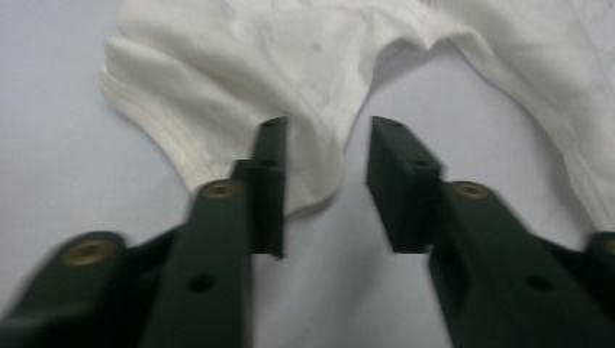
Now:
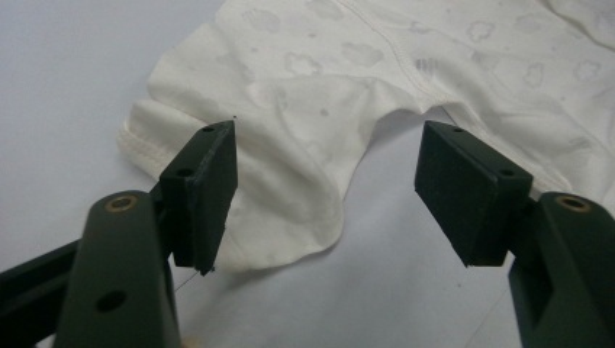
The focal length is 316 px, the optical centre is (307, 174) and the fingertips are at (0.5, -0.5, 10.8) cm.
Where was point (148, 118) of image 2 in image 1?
[124, 58]
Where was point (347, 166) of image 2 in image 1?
[348, 108]
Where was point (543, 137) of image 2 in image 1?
[559, 73]
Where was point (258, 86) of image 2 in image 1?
[241, 20]
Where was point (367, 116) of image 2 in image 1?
[367, 50]
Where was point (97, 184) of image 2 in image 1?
[82, 133]
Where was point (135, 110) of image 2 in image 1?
[109, 50]
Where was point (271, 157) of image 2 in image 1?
[258, 98]
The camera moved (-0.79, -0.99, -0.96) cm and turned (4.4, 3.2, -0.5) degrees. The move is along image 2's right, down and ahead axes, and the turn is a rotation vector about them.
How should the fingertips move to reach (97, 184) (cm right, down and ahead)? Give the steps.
Same point in image 1: (82, 133)
Lens distortion: small
With the camera's turn undone = (82, 133) rotated by (-4.4, -3.2, 0.5) degrees = (56, 154)
Parallax in x = 56 − 97 = -41 px
Pixels from centre = 56 − 307 = -251 px
Depth = (focal length × move right − pixels from centre × move ahead) / parallax = (316 × (-0.79) − (-251) × (-0.96)) / (-41) = (-249.64 − 240.96) / (-41) = -490.6 / (-41) = 12.0 cm
Right of the camera = (x − centre x) × depth / focal length = (97 − 307) × 12.0 / 316 = -8.0 cm
Down from the camera = (y − centre y) × depth / focal length = (184 − 174) × 12.0 / 316 = 0.4 cm
Offset = (right, down, depth) − fingertips = (-8.0, 0.4, 12.0) − (0.5, -0.5, 10.8) = (-8.5, 0.9, 1.2) cm
Is that point where the fingertips would close? no
